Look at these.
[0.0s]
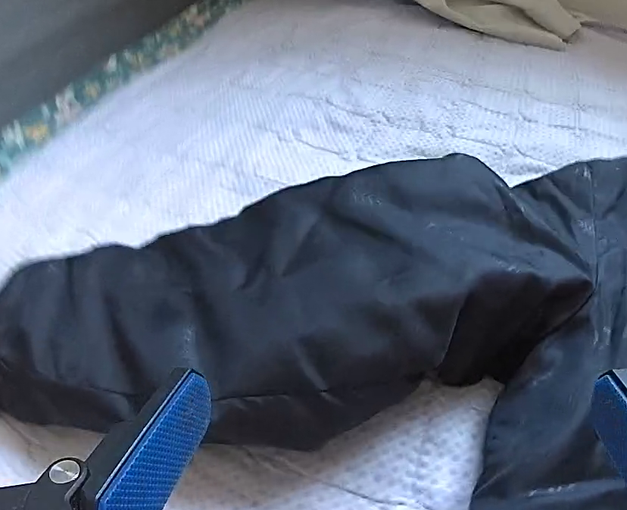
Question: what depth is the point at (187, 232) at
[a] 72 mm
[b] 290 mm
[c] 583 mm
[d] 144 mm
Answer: [b] 290 mm

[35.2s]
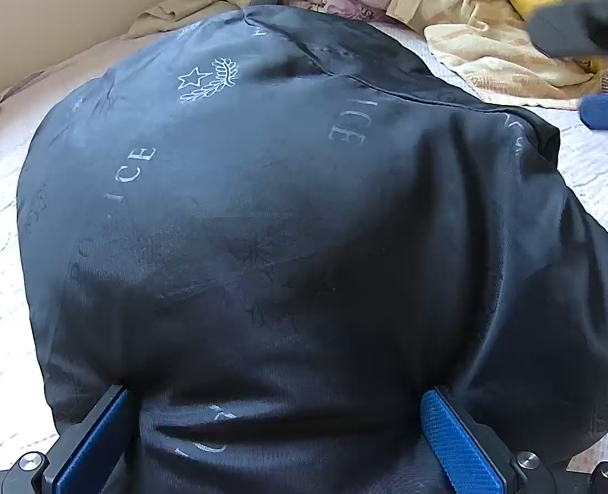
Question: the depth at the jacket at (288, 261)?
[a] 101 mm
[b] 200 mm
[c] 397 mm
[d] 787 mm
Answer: [a] 101 mm

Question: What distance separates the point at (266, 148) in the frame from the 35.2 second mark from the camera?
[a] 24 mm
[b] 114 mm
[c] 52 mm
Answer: [b] 114 mm

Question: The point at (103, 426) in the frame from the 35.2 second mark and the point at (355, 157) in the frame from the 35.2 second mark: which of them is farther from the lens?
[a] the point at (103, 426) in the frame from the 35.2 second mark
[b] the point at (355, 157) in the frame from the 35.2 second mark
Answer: [b] the point at (355, 157) in the frame from the 35.2 second mark

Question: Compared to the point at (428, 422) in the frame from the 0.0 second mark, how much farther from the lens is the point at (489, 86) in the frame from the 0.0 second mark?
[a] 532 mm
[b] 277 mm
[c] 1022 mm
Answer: [b] 277 mm

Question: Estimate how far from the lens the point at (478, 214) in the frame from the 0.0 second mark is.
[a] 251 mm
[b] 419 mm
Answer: [a] 251 mm

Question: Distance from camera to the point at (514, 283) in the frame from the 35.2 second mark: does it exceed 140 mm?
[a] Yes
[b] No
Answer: [b] No

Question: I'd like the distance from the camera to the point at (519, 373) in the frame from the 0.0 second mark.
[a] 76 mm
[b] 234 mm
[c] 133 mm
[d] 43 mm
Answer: [b] 234 mm

